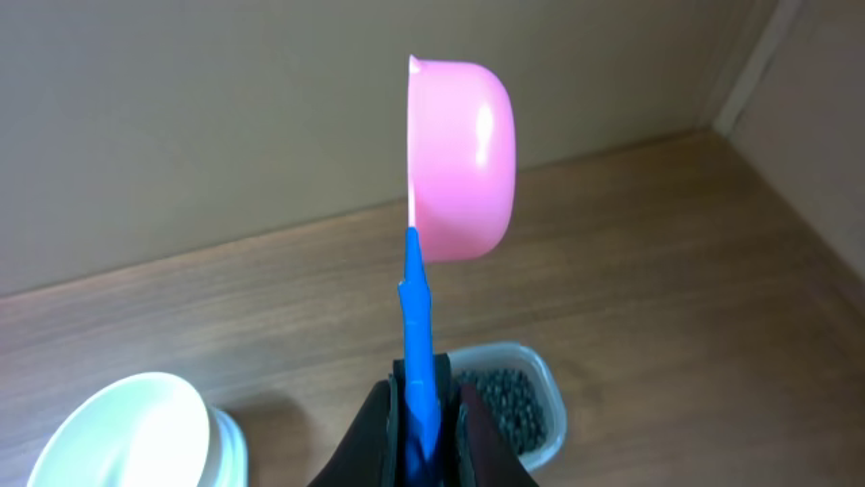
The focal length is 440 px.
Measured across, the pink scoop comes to 3.4 centimeters.
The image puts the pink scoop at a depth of 13.6 centimeters.
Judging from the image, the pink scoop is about 6.6 centimeters long.
